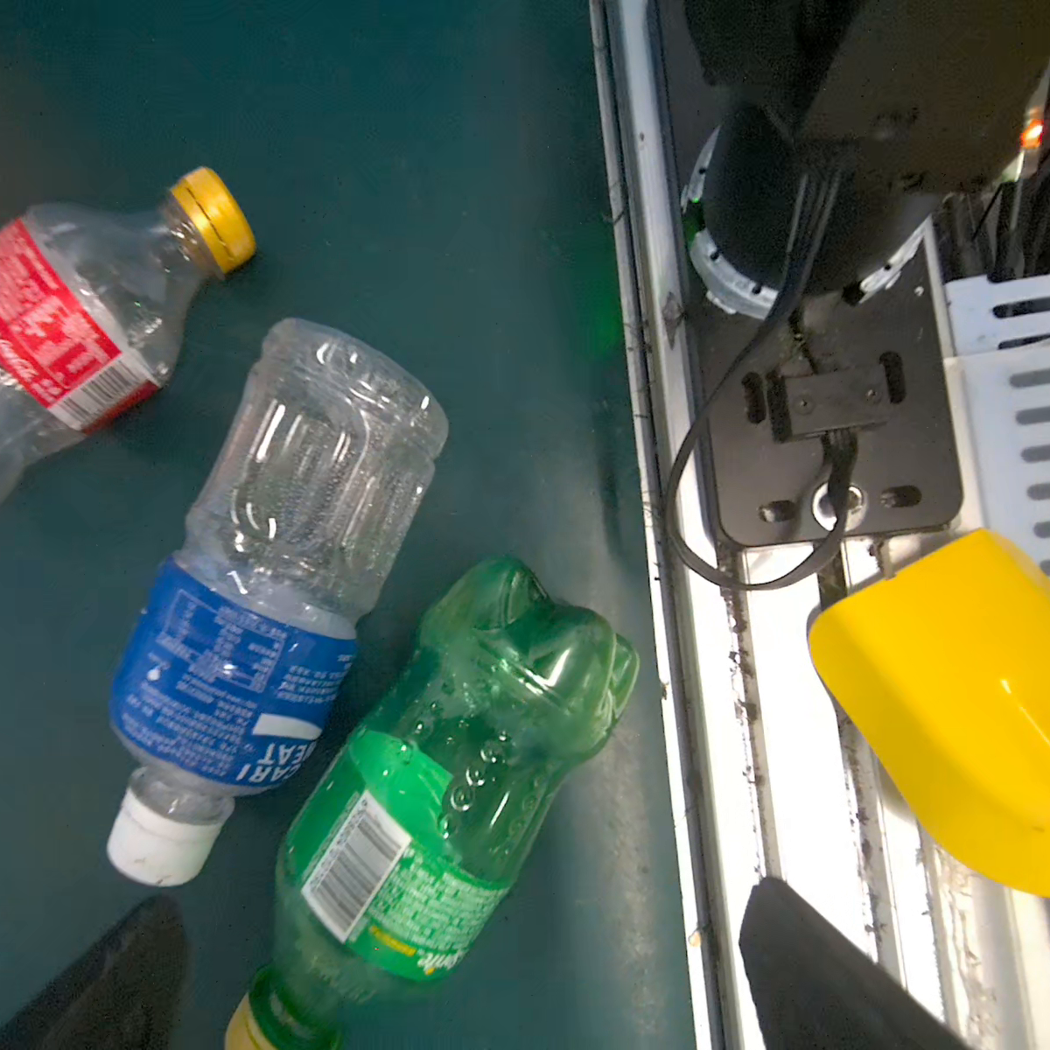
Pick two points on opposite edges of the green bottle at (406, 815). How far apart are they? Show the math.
Real size ~ 5.7 cm
Endpoints: (329, 765), (514, 884)
Size in the image = sqrt((514 - 329)**2 + (884 - 765)**2) = 220 px
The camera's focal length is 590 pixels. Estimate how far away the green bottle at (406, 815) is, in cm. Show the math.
Distance = focal length * real size / size in the image = 590 * 5.7 / 220 = 15.3 cm
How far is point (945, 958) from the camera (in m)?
0.176
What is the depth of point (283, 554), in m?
0.164
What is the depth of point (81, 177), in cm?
25.7
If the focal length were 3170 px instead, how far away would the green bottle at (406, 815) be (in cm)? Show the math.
Distance = focal length * real size / size in the image = 3170 * 5.7 / 220 = 82.1 cm
